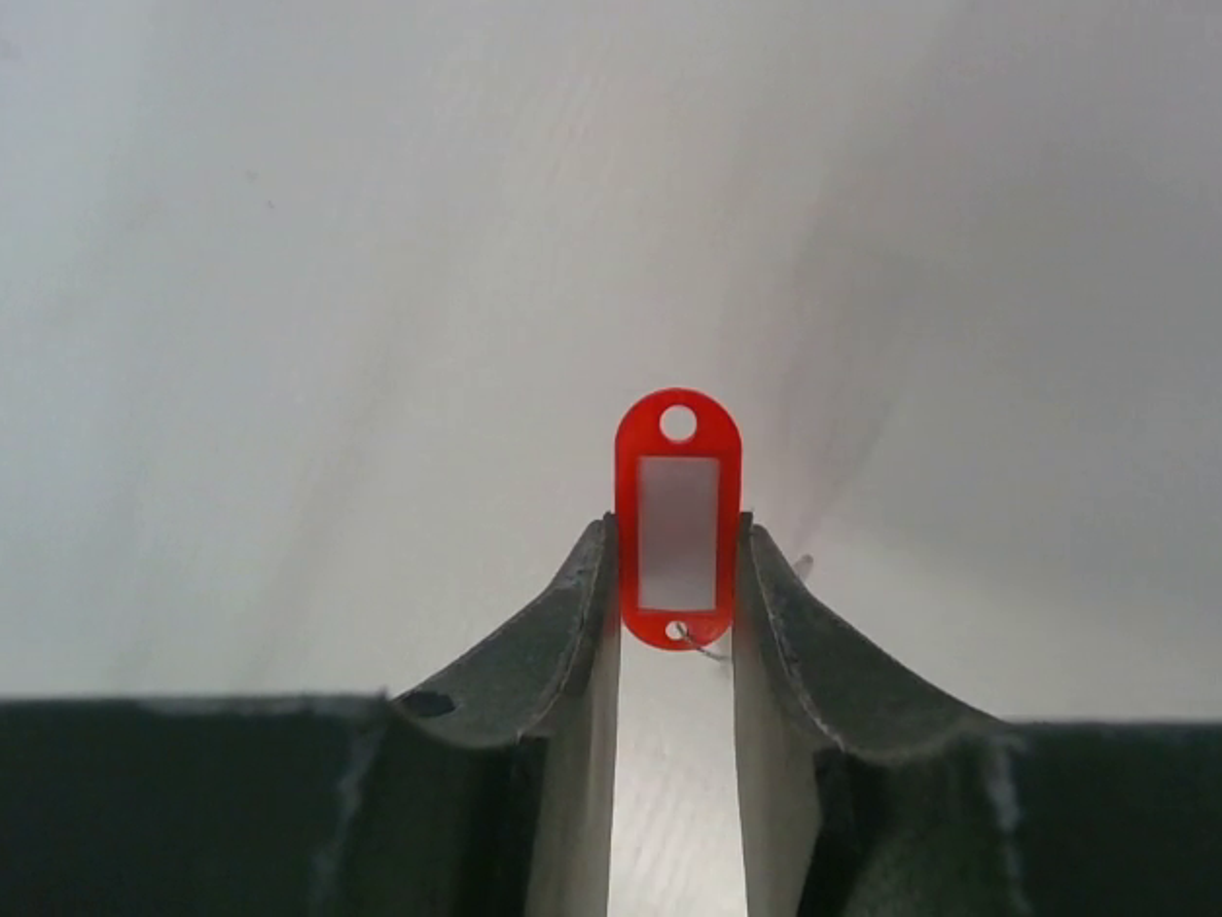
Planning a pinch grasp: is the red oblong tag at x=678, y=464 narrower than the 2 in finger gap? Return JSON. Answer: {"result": true}
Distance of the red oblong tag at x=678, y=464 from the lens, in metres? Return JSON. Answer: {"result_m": 0.140}
